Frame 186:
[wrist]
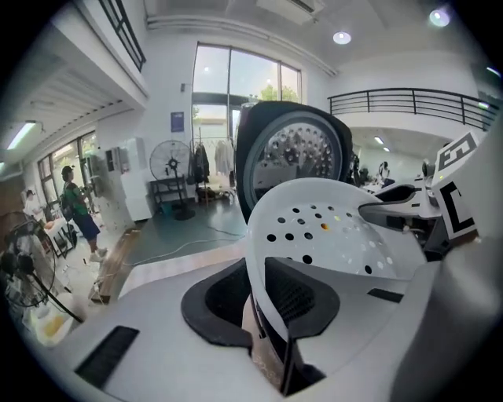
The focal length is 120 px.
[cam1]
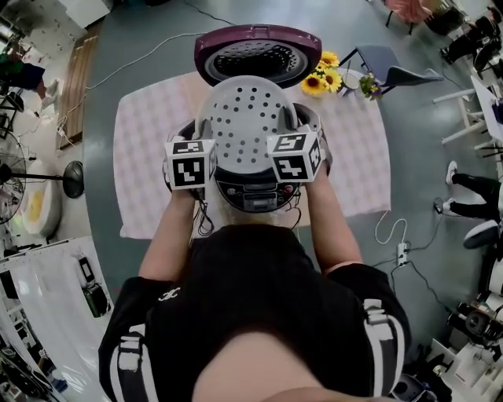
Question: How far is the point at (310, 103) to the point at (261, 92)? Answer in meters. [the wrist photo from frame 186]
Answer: Around 1.79 m

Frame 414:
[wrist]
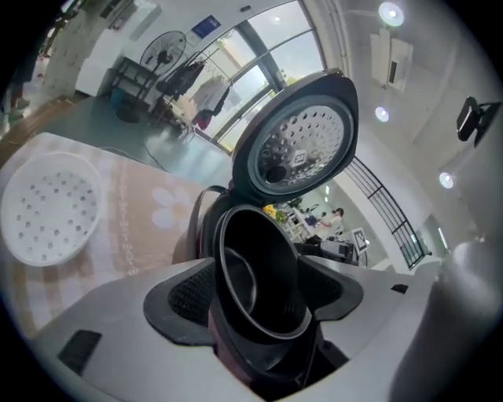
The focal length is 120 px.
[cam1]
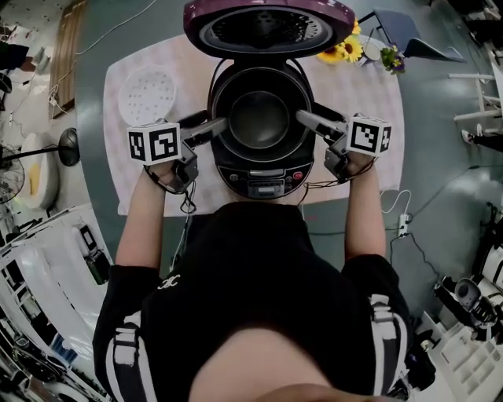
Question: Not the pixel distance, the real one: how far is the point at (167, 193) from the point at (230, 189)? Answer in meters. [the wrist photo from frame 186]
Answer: Around 1.47 m

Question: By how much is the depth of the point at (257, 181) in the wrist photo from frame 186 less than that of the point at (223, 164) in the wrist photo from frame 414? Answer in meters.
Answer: 2.72 m

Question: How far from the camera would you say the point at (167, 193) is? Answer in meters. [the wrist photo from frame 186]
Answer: Around 2.30 m

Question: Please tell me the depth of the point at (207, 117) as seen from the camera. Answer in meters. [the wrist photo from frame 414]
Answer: Around 2.11 m

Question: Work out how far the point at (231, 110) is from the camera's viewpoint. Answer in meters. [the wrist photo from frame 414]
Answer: Around 2.62 m

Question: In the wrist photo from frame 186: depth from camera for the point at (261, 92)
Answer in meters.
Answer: Around 2.76 m

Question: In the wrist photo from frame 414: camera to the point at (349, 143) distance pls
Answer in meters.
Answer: Around 0.21 m

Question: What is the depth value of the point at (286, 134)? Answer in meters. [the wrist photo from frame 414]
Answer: Around 0.17 m

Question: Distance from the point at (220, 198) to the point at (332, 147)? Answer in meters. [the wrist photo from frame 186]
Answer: Around 2.85 m

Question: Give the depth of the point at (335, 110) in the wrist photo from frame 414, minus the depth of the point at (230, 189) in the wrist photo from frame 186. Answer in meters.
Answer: -2.75 m

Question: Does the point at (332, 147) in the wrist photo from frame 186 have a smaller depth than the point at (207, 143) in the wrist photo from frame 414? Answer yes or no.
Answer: Yes

